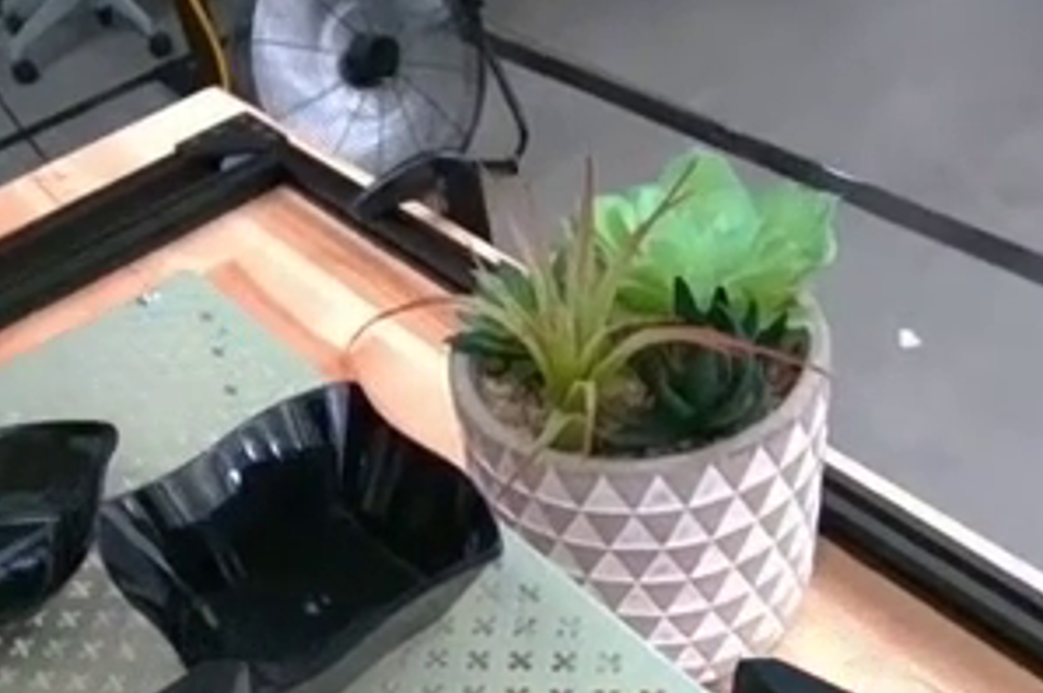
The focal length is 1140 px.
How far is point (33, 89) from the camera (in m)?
3.08
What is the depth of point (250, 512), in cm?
32.2
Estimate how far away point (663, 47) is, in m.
2.64
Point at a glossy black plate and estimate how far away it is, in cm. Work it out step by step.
Position in the image: (313, 540)
Opposite edges: (169, 638), (421, 449)
Apparent span = sqrt((421 - 169)**2 + (638 - 449)**2) = 315 px
Actual span ~ 8.3 cm
Distance = focal length * actual span / apparent span = 1140 * 8.3 / 315 = 30.0 cm
